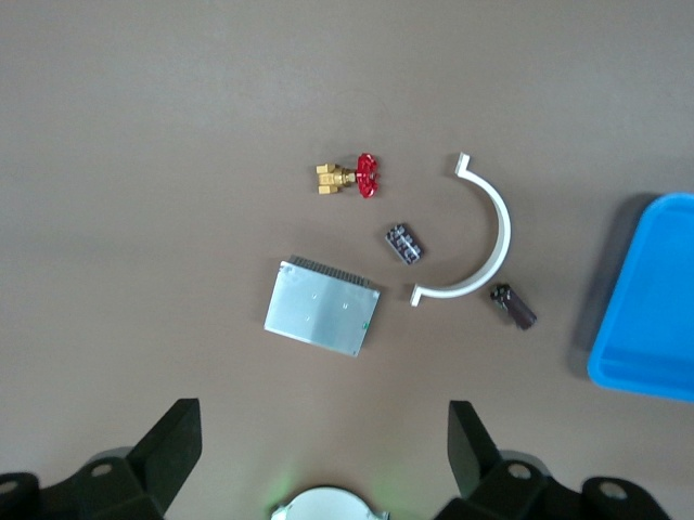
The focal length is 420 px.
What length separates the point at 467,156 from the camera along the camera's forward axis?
0.49 m

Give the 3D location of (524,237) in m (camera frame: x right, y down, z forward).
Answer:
(0.223, -0.034, 0.537)

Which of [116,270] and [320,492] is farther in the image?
[320,492]

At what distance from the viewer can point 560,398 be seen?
1.980 feet

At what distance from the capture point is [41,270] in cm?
59.3

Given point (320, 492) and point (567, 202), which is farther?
point (320, 492)

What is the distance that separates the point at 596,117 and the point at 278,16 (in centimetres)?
38.9

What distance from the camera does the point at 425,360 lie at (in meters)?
0.60

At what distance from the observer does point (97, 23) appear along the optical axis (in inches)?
19.39

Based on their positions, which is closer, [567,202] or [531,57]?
[531,57]

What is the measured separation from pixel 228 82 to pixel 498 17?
1.049 feet

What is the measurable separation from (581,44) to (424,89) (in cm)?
18.0

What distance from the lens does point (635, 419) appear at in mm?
607

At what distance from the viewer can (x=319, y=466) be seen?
66.7cm

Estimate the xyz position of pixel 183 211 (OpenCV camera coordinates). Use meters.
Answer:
(-0.221, -0.070, 0.555)

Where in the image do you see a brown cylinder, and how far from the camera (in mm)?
(513, 306), 541 mm

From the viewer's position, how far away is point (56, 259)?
586 mm

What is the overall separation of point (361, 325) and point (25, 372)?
0.54 meters
